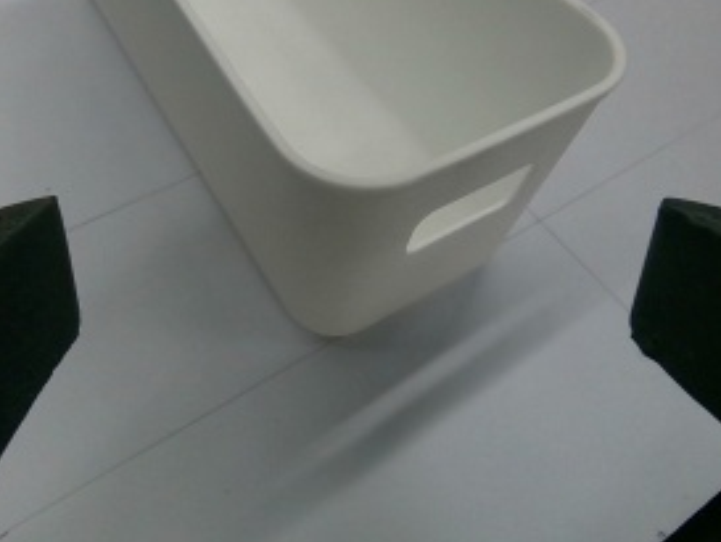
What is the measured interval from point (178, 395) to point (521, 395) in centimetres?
11.7

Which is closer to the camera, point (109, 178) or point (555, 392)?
point (555, 392)

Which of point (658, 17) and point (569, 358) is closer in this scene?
point (569, 358)

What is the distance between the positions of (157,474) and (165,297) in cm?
6.3

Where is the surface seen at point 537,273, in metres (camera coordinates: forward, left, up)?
(0.227, -0.068, -0.001)

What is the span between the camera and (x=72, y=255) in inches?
8.33

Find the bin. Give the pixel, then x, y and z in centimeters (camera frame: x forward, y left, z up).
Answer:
(378,149), at (24.8, -0.7, 5.2)

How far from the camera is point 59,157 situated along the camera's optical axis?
9.23 inches

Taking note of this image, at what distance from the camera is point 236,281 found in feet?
0.699

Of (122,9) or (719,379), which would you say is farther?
(122,9)

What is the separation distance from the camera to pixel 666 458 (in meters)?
0.195

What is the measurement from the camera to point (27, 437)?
0.177 m

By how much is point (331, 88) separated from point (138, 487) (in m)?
0.186

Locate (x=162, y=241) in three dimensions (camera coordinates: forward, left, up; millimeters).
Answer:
(218, 77, 11)

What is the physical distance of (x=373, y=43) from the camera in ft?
0.811

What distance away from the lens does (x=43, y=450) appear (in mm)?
175

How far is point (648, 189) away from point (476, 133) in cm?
9.2

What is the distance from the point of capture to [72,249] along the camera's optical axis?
213 mm
